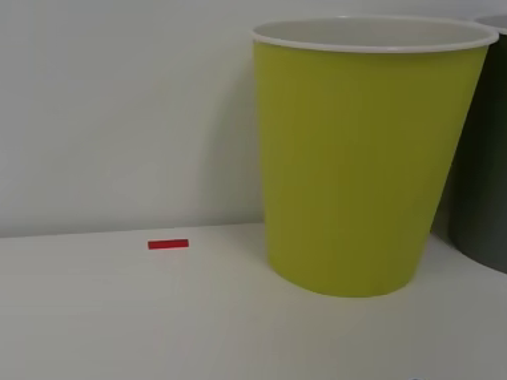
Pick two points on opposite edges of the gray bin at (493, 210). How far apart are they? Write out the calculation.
Actual size ≈ 26.6 cm
Edges: (492, 16), (492, 267)
Size in pixels = 267 - 16 = 251 px
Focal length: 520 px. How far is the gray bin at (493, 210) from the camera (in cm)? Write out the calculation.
Depth = focal length * actual size / size in pixels = 520 * 26.6 / 251 = 55.1 cm
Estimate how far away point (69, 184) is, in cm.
60.4
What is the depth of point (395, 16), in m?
0.55
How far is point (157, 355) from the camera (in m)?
0.42
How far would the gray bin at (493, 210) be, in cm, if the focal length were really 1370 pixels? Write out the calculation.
Depth = focal length * actual size / size in pixels = 1370 * 26.6 / 251 = 145.2 cm
